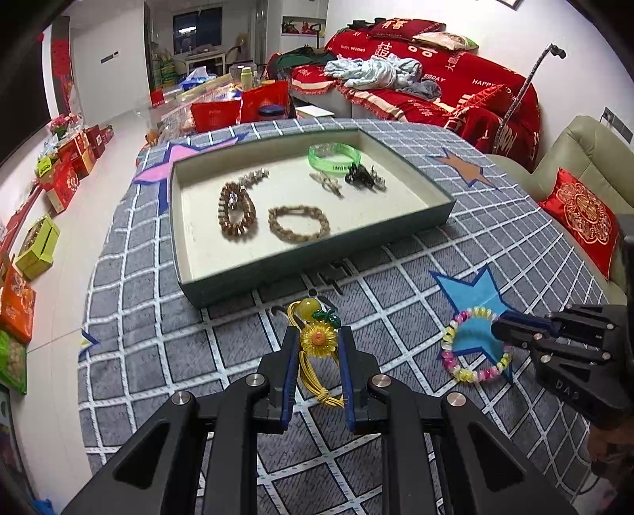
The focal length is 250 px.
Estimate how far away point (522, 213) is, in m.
0.333
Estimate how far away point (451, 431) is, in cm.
5.3
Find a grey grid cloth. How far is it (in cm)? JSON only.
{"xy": [159, 346], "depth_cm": 15.4}
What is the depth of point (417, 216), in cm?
22.8
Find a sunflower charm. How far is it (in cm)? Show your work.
Position in the image: (317, 338)
Edges: (318, 321), (318, 357)
Apparent size = 357 - 321 = 36 px
True size ≈ 1.8 cm
Depth = focal length × true size / apparent size = 250 × 1.8 / 36 = 12.5 cm
